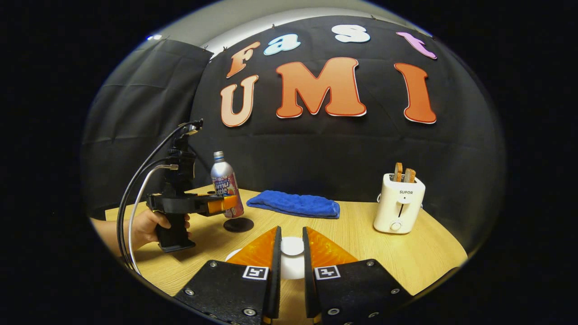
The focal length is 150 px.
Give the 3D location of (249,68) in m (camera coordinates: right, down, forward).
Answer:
(-0.238, -0.646, 0.636)

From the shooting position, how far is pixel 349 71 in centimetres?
41.6

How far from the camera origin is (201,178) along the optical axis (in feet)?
2.914

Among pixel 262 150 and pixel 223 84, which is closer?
pixel 262 150

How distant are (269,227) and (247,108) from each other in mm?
633

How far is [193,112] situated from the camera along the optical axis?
0.872 metres

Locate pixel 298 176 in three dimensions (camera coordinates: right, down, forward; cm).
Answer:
(3.5, 5.3, 62.6)

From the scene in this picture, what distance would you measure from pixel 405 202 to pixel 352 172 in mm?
283

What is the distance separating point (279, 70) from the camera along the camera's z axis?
552mm

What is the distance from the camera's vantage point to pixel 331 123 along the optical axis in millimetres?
516

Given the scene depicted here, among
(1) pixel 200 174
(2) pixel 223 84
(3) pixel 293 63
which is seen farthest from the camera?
(1) pixel 200 174

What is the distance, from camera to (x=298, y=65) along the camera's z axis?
1.658 feet

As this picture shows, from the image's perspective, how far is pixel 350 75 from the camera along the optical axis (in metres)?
0.420

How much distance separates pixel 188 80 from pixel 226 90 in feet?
1.706

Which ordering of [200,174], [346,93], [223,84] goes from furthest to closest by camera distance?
[200,174]
[223,84]
[346,93]

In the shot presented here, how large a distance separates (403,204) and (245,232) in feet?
1.404

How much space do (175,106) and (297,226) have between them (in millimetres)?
1171

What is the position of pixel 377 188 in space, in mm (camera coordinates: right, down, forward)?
(349, 102, 500)

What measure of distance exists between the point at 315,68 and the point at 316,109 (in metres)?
0.231

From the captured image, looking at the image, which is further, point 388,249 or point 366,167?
point 366,167

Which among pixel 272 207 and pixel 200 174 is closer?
pixel 272 207

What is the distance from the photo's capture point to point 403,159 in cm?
41.4

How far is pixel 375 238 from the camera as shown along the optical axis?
0.954 feet
